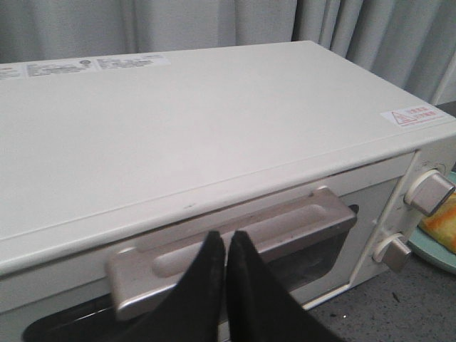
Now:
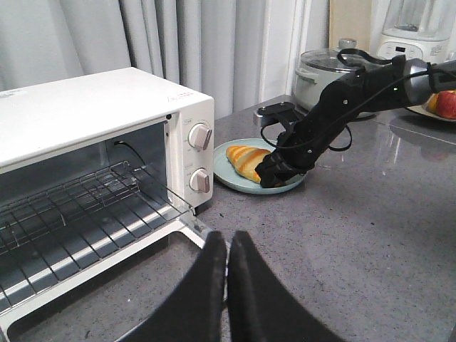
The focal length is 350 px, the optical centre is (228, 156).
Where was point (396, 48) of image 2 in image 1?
out of view
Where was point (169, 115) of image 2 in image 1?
[402, 155]
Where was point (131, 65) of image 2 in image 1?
[291, 34]
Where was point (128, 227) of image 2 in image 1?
hidden
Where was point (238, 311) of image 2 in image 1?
on the gripper
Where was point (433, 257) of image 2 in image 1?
out of view
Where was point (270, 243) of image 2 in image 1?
out of view
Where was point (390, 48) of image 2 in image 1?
out of view
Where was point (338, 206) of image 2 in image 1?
out of view
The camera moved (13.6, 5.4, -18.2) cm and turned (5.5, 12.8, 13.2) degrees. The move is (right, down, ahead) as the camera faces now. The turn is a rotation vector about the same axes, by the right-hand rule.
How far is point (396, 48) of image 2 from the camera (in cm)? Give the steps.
Same point in image 1: out of view, so can't triangulate
Depth ≈ 110.4 cm
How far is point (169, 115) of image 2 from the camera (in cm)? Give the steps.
Same point in image 1: (402, 155)
Lens distortion: small
Corrected for the turn = (402, 155) rotated by (-5.5, -12.8, -13.2) degrees = (313, 159)
Shift in x = 313 − 169 = 144 px
Pixels from centre = 313 − 228 = 85 px
Depth = (focal length × move right − pixels from centre × move ahead) / shift = (350 × 13.6 − 85 × (-18.2)) / 144 = (4760 − (-1547)) / 144 = 6307 / 144 = 43.8 cm
